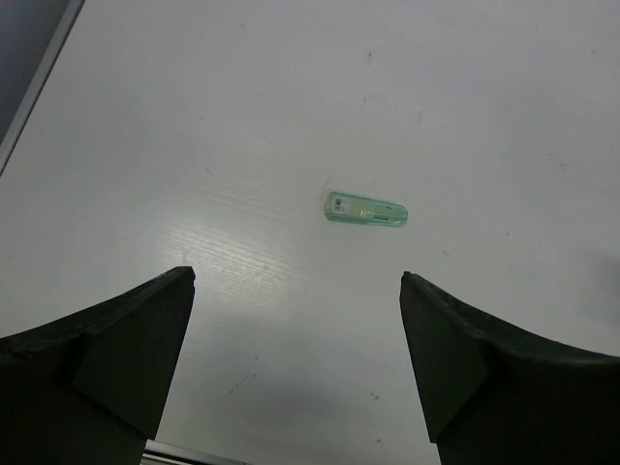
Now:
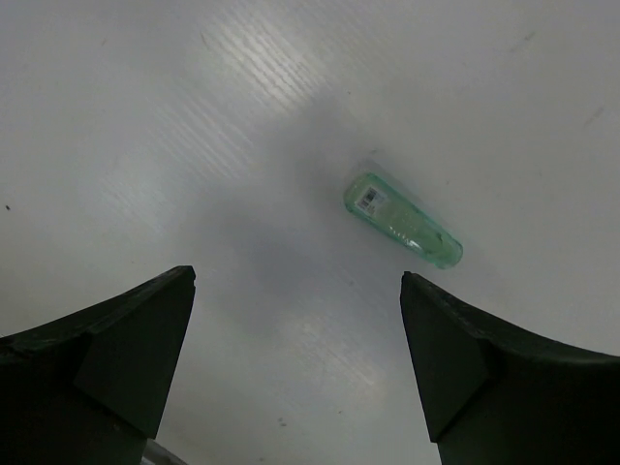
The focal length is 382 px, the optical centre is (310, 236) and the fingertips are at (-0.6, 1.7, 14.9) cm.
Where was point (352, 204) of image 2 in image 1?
[330, 212]
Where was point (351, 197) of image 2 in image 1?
[328, 209]
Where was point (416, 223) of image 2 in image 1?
[371, 206]
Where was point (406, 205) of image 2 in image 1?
[359, 199]
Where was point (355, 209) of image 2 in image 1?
[333, 214]
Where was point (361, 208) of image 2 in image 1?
[337, 211]
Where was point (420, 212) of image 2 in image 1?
[370, 199]
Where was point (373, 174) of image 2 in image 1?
[333, 192]
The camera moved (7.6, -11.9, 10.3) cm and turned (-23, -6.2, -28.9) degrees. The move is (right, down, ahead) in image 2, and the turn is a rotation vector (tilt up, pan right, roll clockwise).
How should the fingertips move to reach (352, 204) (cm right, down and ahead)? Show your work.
Same point in image 1: (330, 212)
Lens distortion: small
With the camera's turn undone = (330, 212) rotated by (23, 6.2, 28.9) degrees = (427, 77)
Parallax in y = 77 − 204 = -127 px
Pixels from centre = 77 − 236 = -159 px
Depth = (focal length × move down − pixels from centre × move ahead) / parallax = (382 × (-11.9) − (-159) × 10.3) / (-127) = (-4545.8 − (-1637.7)) / (-127) = -2908.1 / (-127) = 22.9 cm
Right of the camera = (x − centre x) × depth / focal length = (352 − 310) × 22.9 / 382 = 2.5 cm
Down from the camera = (y − centre y) × depth / focal length = (204 − 236) × 22.9 / 382 = -1.9 cm
Offset = (right, down, depth) − fingertips = (2.5, -1.9, 22.9) − (-0.6, 1.7, 14.9) = (3.1, -3.6, 8.0) cm
Between the fingers? no
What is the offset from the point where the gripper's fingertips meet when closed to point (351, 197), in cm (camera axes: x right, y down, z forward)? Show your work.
Same point in image 1: (328, 209)
Lens distortion: small
With the camera's turn undone = (328, 209) rotated by (23, 6.2, 28.9) degrees = (427, 72)
Parallax in y = 72 − 197 = -125 px
Pixels from centre = 72 − 236 = -164 px
Depth = (focal length × move down − pixels from centre × move ahead) / parallax = (382 × (-11.9) − (-164) × 10.3) / (-125) = (-4545.8 − (-1689.2)) / (-125) = -2856.6 / (-125) = 22.9 cm
Right of the camera = (x − centre x) × depth / focal length = (351 − 310) × 22.9 / 382 = 2.5 cm
Down from the camera = (y − centre y) × depth / focal length = (197 − 236) × 22.9 / 382 = -2.3 cm
Offset = (right, down, depth) − fingertips = (2.5, -2.3, 22.9) − (-0.6, 1.7, 14.9) = (3.1, -4.0, 8.0) cm
Between the fingers? no
